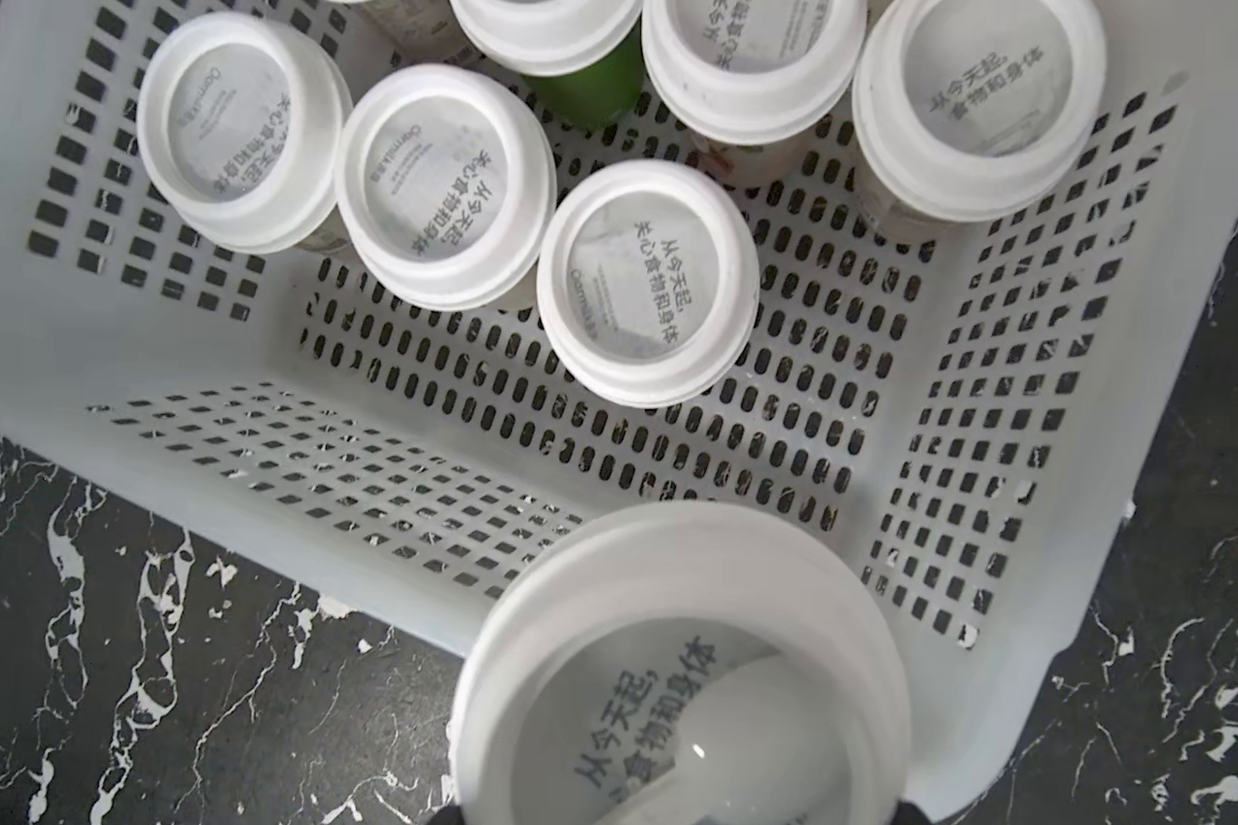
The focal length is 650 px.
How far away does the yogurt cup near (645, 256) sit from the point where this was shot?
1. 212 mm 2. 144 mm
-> 1
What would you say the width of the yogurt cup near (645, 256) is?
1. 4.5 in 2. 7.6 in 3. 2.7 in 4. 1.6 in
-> 3
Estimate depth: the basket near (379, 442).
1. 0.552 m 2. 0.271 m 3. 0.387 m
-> 2
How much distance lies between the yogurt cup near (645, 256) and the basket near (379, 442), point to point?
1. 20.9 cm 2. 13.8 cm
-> 2
